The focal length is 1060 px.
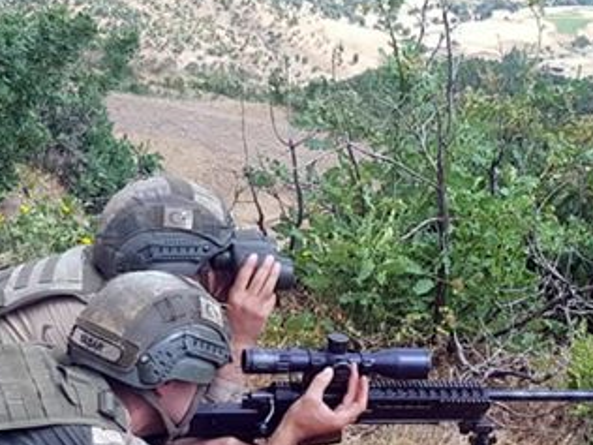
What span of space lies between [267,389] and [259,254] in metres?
0.48

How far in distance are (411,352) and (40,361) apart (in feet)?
3.92

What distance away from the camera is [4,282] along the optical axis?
11.0 feet

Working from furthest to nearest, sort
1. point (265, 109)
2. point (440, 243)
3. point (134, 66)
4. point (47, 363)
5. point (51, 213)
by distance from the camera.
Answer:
1. point (134, 66)
2. point (265, 109)
3. point (51, 213)
4. point (440, 243)
5. point (47, 363)

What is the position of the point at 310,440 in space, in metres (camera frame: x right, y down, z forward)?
(0.04, 0.67, 3.24)

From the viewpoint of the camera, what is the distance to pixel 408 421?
3441 millimetres

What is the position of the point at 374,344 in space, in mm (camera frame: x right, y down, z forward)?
(349, 547, 4719)

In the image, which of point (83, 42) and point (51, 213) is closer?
point (51, 213)

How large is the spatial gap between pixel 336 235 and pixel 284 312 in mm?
444

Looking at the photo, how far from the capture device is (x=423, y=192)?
5.07 metres

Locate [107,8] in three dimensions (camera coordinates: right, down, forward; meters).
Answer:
(-7.61, -8.60, 43.99)

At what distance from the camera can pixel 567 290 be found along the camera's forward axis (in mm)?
5091

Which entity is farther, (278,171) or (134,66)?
(134,66)

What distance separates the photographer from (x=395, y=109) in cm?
526

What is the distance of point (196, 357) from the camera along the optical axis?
2856 millimetres

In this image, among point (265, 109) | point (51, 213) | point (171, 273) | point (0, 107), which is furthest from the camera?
point (265, 109)

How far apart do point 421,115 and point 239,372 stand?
1.82m

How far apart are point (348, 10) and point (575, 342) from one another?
4923 centimetres

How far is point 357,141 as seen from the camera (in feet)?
18.1

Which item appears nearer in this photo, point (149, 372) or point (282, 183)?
point (149, 372)

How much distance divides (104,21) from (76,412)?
3979 cm

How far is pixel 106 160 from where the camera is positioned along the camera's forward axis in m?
17.2
